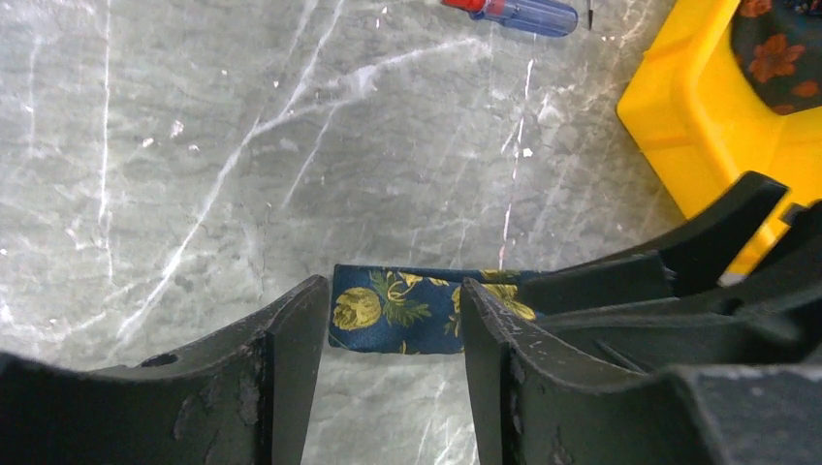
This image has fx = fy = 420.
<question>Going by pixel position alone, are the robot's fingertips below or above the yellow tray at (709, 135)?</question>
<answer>below</answer>
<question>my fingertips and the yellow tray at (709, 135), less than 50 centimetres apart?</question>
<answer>yes</answer>
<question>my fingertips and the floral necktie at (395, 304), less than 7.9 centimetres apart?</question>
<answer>yes</answer>
